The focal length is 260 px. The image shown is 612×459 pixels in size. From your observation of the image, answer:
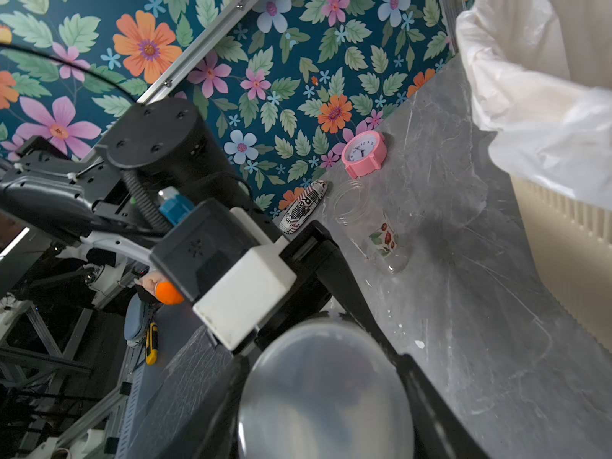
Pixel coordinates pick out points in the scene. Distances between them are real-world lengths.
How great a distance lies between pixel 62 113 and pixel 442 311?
78.2 centimetres

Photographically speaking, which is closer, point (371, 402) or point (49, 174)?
point (371, 402)

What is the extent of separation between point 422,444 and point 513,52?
0.739 feet

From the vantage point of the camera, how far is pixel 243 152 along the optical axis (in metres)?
0.69

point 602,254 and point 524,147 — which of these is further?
point 602,254

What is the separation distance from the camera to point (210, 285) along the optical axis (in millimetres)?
95

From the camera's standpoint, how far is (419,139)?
0.58 meters

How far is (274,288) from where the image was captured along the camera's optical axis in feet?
0.31

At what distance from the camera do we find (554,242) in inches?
8.21

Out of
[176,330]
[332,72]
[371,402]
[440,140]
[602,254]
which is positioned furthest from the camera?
[176,330]

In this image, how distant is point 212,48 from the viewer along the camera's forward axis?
0.54 m

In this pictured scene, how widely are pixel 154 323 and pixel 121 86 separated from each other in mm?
629

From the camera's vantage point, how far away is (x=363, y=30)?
62.5cm

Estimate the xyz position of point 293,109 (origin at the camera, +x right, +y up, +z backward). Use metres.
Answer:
(-0.031, 0.296, -0.676)

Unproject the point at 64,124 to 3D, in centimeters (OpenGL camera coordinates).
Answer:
(-49.7, 20.3, -54.2)

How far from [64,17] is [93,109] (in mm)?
143

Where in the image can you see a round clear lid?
(326, 397)

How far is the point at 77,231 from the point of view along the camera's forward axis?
0.900 feet
